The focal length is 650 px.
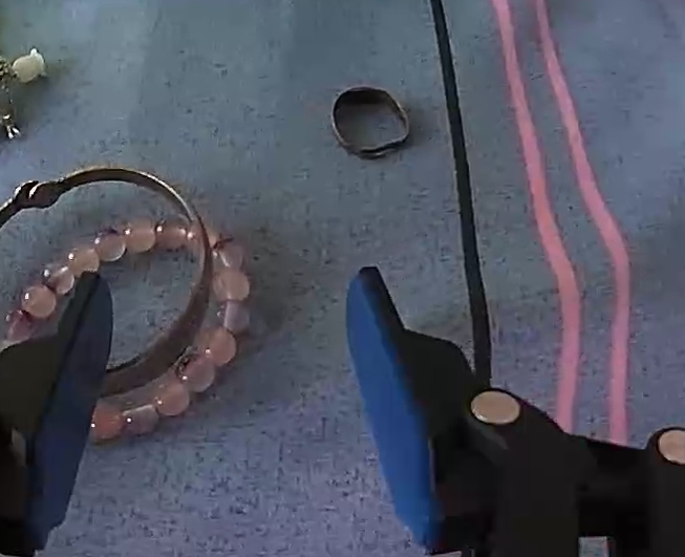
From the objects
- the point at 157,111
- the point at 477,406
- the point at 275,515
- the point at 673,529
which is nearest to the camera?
the point at 673,529

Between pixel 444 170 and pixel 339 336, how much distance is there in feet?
0.173

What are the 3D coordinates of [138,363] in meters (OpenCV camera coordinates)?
(-0.044, 0.020, 0.138)

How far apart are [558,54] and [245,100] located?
97 mm

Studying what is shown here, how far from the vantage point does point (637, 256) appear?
0.155 meters

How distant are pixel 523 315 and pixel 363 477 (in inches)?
2.04

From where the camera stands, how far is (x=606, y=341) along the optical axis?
0.145m

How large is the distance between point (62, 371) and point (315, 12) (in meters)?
0.143

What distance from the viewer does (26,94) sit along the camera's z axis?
172mm

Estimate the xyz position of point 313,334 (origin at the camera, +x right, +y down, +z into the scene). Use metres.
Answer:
(-0.006, 0.013, 0.145)

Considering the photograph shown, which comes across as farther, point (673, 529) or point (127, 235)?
point (127, 235)

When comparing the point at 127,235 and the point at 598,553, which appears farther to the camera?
the point at 127,235

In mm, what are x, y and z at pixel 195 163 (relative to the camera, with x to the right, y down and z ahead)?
(-38, -30, 164)

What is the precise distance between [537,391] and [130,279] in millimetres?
98

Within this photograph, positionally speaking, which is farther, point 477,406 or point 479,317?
point 479,317

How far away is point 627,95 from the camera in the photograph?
0.178 meters

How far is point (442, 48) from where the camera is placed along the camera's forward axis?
183 millimetres

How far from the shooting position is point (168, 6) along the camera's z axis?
0.188 meters

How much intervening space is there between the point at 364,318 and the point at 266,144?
73mm

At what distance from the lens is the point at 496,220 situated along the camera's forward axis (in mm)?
159

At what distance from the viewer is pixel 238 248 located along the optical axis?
0.498 ft

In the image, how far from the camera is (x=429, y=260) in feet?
0.506

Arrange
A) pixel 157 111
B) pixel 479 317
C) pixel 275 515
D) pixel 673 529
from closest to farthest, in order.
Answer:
pixel 673 529
pixel 275 515
pixel 479 317
pixel 157 111
